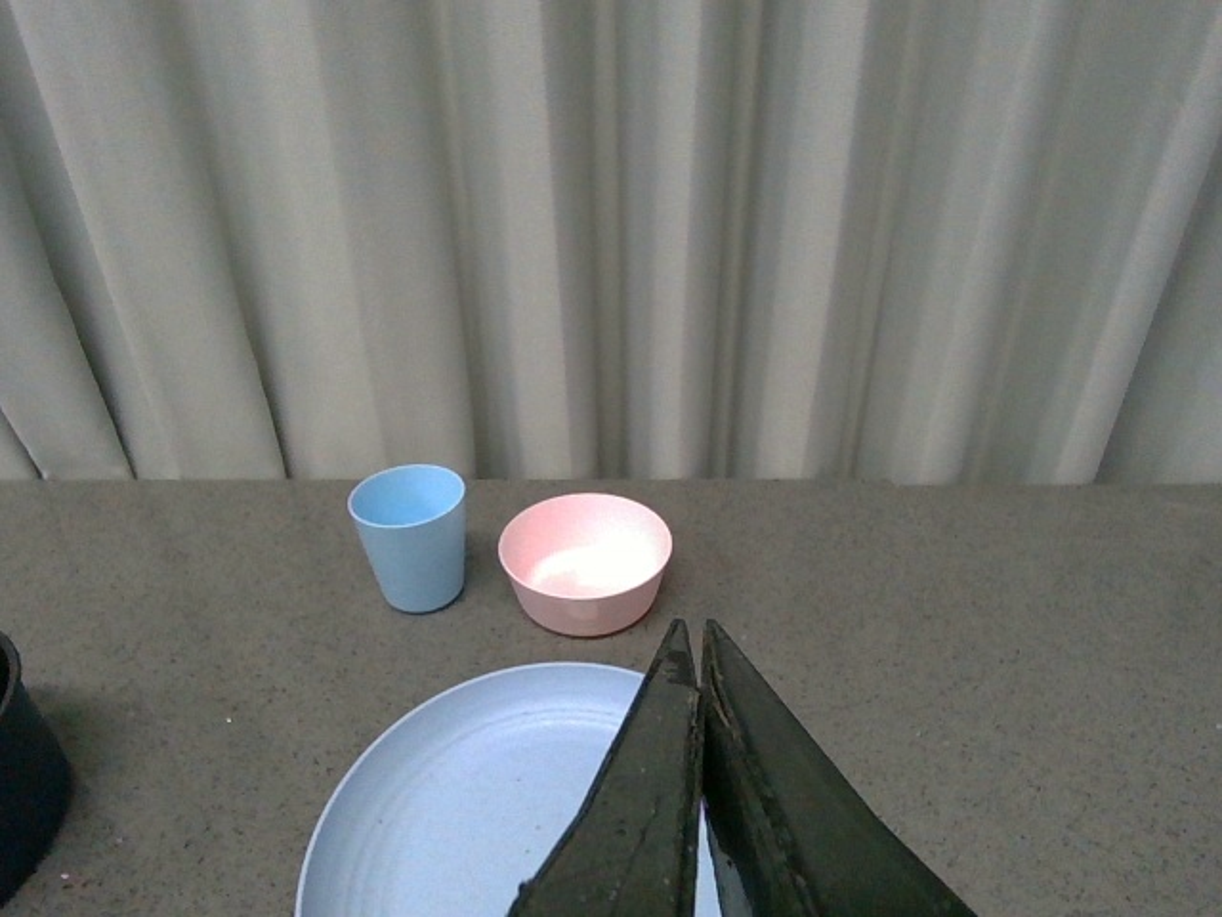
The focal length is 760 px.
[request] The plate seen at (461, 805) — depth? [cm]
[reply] 38.9 centimeters.
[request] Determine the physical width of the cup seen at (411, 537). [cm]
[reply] 6.8 centimeters.
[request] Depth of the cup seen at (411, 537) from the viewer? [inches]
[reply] 19.2 inches.
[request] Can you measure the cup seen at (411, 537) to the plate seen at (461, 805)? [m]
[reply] 0.170 meters.
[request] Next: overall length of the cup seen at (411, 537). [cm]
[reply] 10.4 centimeters.
